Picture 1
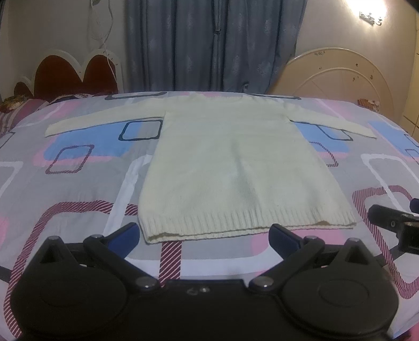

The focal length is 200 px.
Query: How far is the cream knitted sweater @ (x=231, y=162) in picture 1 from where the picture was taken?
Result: roughly 36.8 centimetres
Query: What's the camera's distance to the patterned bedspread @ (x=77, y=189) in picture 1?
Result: roughly 29.2 centimetres
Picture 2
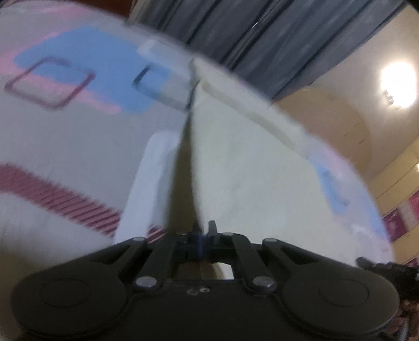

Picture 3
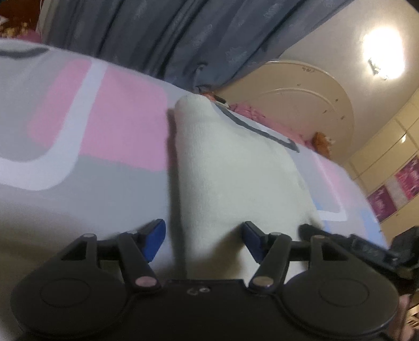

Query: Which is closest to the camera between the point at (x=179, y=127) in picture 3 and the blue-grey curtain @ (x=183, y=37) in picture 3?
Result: the point at (x=179, y=127) in picture 3
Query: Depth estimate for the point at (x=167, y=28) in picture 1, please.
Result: roughly 112.9 centimetres
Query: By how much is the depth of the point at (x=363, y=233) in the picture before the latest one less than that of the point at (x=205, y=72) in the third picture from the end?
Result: 93.3 centimetres
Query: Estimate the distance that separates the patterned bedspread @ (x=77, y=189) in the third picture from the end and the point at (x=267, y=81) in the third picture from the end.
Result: roughly 149.2 centimetres
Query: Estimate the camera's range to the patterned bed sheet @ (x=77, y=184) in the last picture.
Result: roughly 12.4 centimetres
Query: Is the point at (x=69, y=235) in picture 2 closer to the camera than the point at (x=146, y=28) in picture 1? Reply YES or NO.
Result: YES
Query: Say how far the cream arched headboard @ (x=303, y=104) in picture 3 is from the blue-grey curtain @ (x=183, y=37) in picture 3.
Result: roughly 102.4 centimetres
